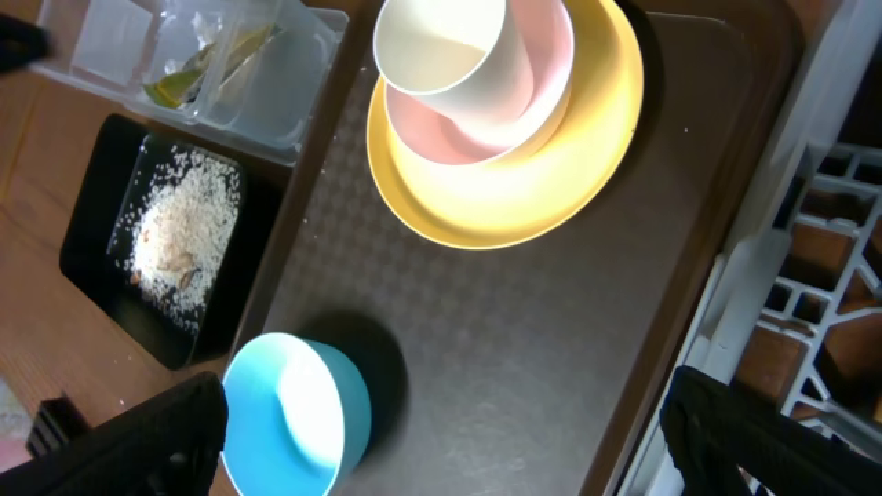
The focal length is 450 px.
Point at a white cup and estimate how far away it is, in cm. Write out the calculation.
Pixel: (448, 42)
Edge pixels: (376, 62), (528, 62)
Size in pixels = 528 - 376 = 152 px
Physical size ≈ 7.9 cm
Distance = focal length * physical size / size in pixels = 450 * 7.9 / 152 = 23.4 cm
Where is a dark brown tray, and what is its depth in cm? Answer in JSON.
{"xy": [538, 325], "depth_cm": 27.0}
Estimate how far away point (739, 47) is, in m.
0.237
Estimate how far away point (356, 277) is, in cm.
34.0
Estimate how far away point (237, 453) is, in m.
0.321
